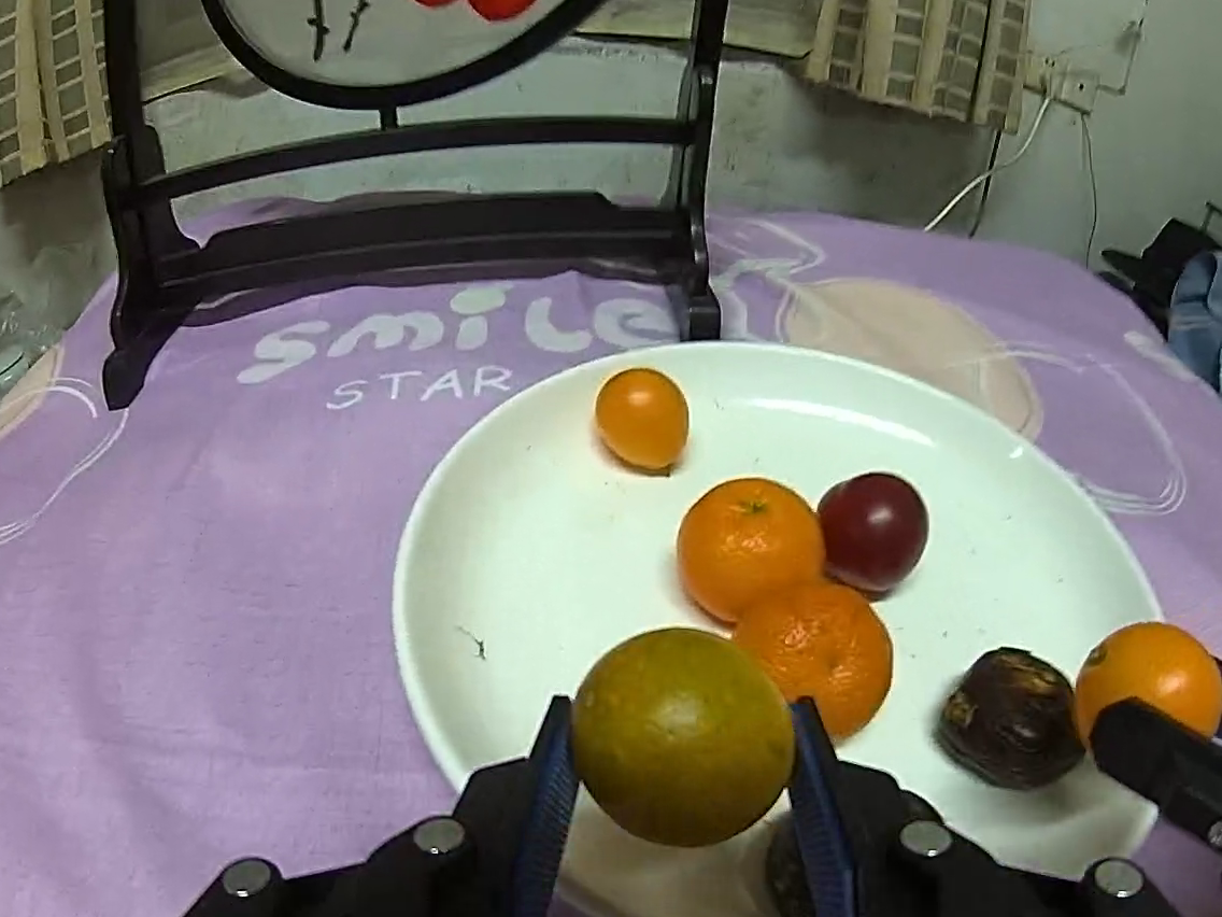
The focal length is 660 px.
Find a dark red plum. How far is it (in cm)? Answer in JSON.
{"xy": [874, 526], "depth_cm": 20.2}
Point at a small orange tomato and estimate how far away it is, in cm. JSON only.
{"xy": [640, 419], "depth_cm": 24.0}
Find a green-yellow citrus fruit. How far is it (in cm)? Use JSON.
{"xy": [680, 738], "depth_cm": 9.3}
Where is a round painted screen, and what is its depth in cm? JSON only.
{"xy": [423, 130], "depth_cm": 28.2}
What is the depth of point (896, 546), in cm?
20.3
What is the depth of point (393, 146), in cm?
28.4
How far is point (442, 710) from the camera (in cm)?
14.6
